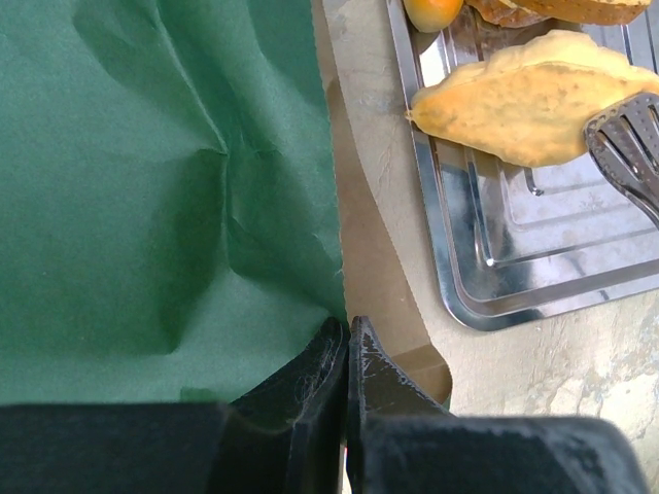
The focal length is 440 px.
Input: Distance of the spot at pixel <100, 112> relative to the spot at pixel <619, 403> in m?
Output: 0.395
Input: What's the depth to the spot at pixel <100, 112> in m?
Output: 0.236
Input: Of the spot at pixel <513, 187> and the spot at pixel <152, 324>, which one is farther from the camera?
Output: spot at pixel <513, 187>
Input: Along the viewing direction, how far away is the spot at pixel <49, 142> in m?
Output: 0.237
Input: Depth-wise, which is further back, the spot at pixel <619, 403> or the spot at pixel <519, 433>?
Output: spot at pixel <619, 403>
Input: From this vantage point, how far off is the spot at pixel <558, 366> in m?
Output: 0.309
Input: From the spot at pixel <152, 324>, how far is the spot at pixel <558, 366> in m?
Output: 0.274
